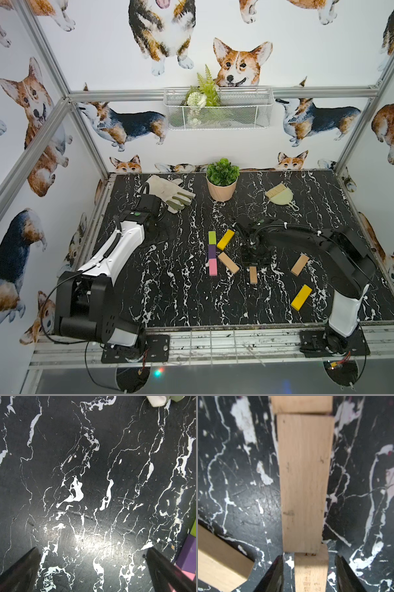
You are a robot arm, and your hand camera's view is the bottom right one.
jaw alignment to the tan block near (310, 580): 0.1 cm to the left, then 0.4 cm down
depth of the tan block near (310, 580): 8.8 cm
